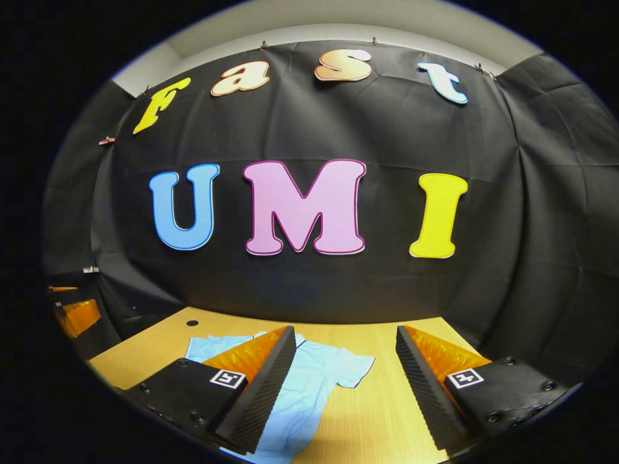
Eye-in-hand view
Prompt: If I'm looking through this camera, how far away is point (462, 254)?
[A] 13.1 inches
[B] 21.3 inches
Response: [B]

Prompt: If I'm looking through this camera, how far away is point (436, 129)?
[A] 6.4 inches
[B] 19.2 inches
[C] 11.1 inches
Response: [B]

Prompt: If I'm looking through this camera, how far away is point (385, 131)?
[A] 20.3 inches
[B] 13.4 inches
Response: [A]

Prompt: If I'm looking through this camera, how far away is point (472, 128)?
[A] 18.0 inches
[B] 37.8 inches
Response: [A]

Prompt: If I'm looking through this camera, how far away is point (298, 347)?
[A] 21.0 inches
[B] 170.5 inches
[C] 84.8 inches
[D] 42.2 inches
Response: [A]

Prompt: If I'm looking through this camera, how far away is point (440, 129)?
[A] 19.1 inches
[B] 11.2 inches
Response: [A]

